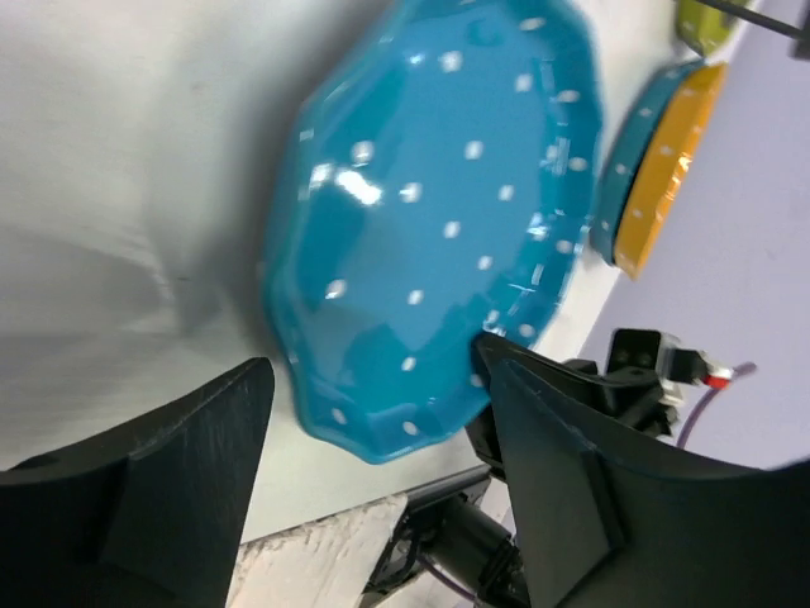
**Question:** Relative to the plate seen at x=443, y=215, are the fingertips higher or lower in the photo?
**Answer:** Lower.

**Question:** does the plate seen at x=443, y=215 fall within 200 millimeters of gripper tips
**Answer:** Yes.

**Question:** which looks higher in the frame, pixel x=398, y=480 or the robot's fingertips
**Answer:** The robot's fingertips.

